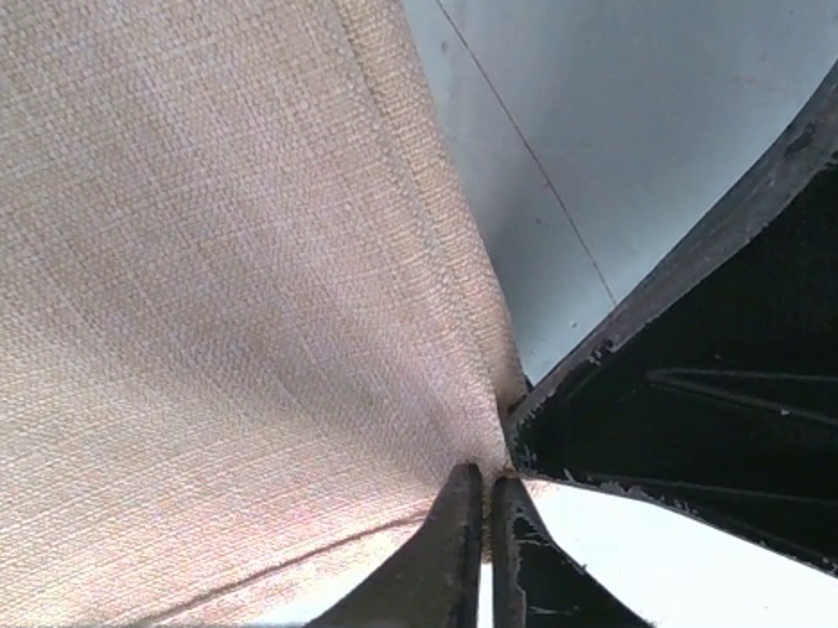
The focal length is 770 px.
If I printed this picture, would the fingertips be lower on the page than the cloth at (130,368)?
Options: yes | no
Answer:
yes
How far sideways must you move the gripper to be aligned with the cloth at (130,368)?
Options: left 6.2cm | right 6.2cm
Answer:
left 6.2cm
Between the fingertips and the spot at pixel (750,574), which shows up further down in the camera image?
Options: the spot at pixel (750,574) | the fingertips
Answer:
the spot at pixel (750,574)
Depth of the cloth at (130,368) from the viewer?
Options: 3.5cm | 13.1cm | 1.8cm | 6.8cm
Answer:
13.1cm
